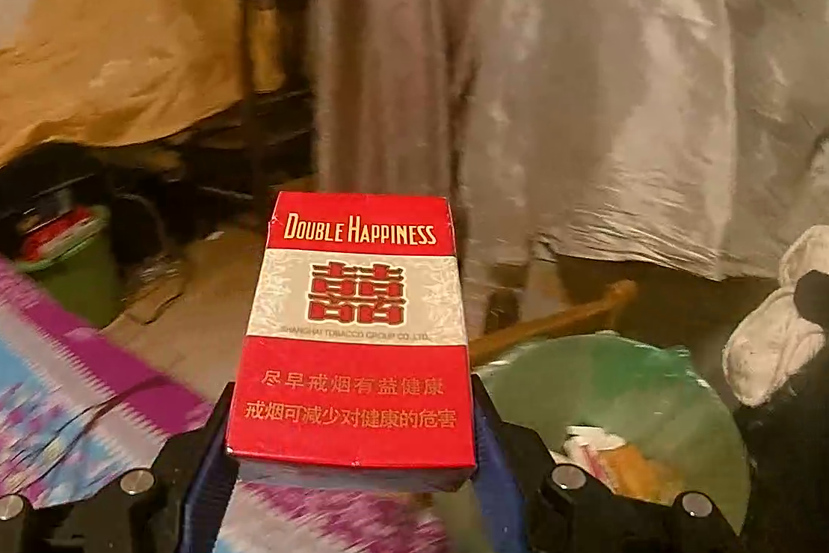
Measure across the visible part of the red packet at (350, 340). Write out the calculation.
Actual size: about 5.4 cm
Edge pixels: (245, 337), (466, 345)
Apparent size = sqrt((466 - 245)^2 + (345 - 337)^2) = 221 px
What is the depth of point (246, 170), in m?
1.351
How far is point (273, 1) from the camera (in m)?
1.034
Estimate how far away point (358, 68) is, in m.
1.179
